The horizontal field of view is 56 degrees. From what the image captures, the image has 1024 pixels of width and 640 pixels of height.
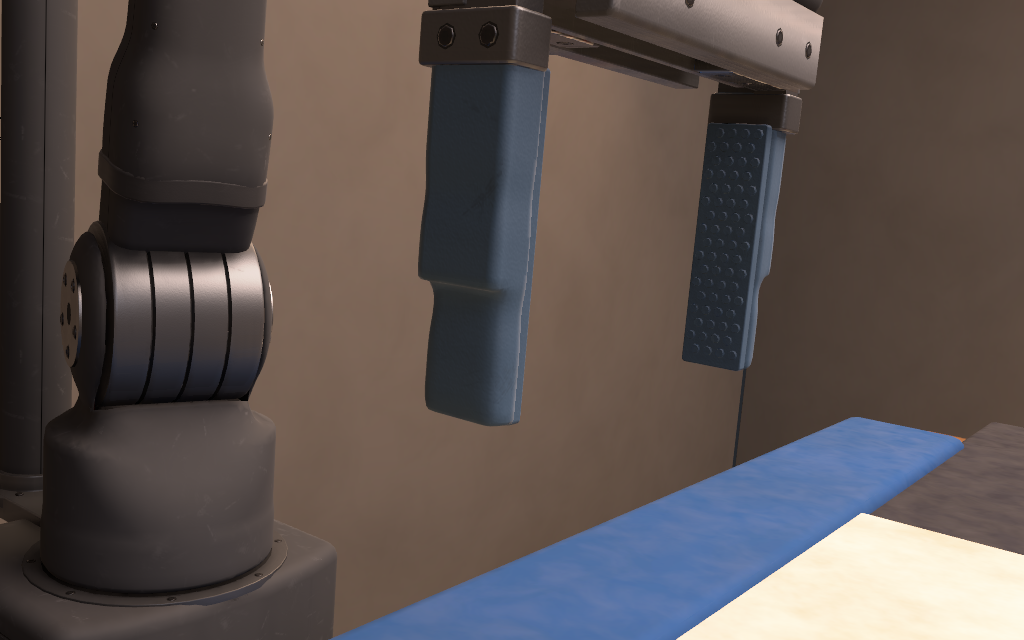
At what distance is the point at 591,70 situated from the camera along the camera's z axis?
196.6 centimetres

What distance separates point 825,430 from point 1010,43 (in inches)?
71.64

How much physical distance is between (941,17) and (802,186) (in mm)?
602

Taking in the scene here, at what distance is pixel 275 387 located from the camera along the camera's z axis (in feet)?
4.700

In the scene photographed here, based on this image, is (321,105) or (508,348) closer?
(508,348)

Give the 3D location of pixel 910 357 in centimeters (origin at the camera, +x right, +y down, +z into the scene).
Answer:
(116.8, 11.0, 280.3)

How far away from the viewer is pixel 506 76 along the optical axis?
185mm

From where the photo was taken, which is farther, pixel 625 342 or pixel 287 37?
pixel 625 342

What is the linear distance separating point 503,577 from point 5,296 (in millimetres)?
439

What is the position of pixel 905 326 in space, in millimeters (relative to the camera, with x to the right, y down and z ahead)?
(1155, 19, 2806)

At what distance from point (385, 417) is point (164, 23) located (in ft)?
3.735

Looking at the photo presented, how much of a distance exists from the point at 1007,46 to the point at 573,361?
61.55 inches

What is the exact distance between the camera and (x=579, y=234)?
2.019 metres

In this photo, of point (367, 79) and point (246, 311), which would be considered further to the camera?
point (367, 79)

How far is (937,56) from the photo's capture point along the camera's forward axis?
106.63 inches

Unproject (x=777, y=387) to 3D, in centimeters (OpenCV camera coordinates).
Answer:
(84.9, 21.6, 305.7)

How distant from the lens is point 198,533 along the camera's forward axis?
607 mm

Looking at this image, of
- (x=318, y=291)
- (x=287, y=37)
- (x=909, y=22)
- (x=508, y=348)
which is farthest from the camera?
(x=909, y=22)

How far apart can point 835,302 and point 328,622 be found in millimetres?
2503

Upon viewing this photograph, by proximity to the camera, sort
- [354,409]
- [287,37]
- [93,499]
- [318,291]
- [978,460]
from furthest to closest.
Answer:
[354,409]
[318,291]
[287,37]
[978,460]
[93,499]

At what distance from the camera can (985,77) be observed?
263.7cm

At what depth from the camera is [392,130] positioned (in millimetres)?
1546

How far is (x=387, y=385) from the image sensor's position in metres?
1.623
